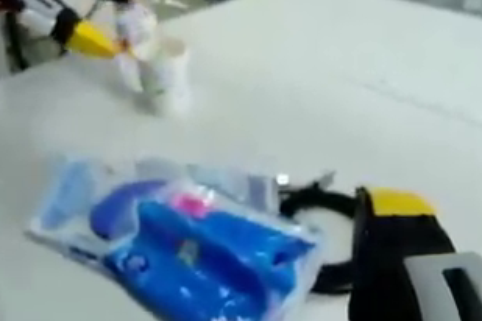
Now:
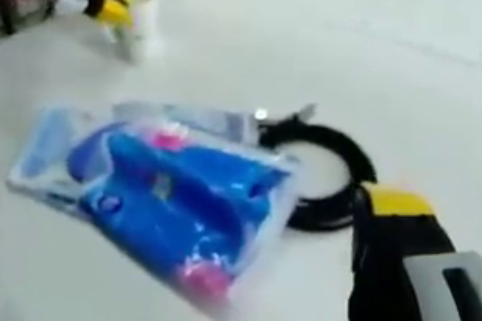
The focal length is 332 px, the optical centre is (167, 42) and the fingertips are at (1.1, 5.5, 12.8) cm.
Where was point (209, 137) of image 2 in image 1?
[235, 205]
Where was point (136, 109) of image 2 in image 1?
[160, 168]
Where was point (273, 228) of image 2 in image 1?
[297, 297]
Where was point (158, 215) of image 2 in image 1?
[184, 278]
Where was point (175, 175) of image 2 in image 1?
[202, 242]
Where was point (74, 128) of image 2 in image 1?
[96, 182]
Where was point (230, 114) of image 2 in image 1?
[252, 177]
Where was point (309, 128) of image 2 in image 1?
[328, 195]
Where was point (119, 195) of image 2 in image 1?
[145, 256]
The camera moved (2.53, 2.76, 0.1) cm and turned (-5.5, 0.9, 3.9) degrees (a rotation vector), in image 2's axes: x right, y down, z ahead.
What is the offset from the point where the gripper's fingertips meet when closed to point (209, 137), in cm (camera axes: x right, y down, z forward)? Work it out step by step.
Same point in image 1: (235, 205)
Lens distortion: too large to triangulate
Depth by eye ≈ 25.1 cm
Right of the camera ≈ 3.3 cm
Down from the camera ≈ 7.5 cm
From the fingertips = (right, down, depth) - fingertips = (3.3, 7.5, 25.1) - (1.1, 5.5, 12.8) = (2.2, 2.0, 12.3) cm
Between the fingers? no
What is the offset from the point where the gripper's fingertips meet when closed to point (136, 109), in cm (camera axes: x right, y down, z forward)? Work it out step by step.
Same point in image 1: (160, 168)
Lens distortion: small
Corrected for the turn = (160, 168) rotated by (5.5, -0.9, -3.9) degrees = (162, 133)
Parallax in x = 162 - 136 = 26 px
Pixels from centre = 162 - 167 = -5 px
Depth = (focal length * move right - pixels from centre * move ahead) / parallax = (332 * 2.53 - (-5) * 0.1) / 26 = (839.96 - (-0.5)) / 26 = 840.46 / 26 = 32.3 cm
Right of the camera = (x - centre x) * depth / focal length = (136 - 167) * 32.3 / 332 = -3.0 cm
Down from the camera = (y - centre y) * depth / focal length = (109 - 42) * 32.3 / 332 = 6.5 cm
From the fingertips = (right, down, depth) - fingertips = (-3.0, 6.5, 32.3) - (1.1, 5.5, 12.8) = (-4.1, 1.0, 19.5) cm
Between the fingers? no
